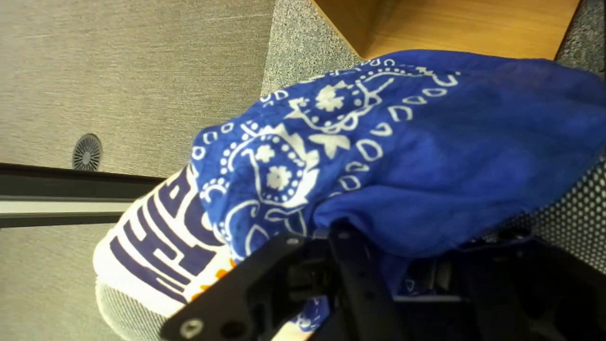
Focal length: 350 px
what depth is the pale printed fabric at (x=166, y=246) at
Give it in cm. 19.0 centimetres.
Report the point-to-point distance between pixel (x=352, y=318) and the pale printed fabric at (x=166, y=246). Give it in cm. 13.9 centimetres.
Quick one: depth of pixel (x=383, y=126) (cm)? 13.1 centimetres.
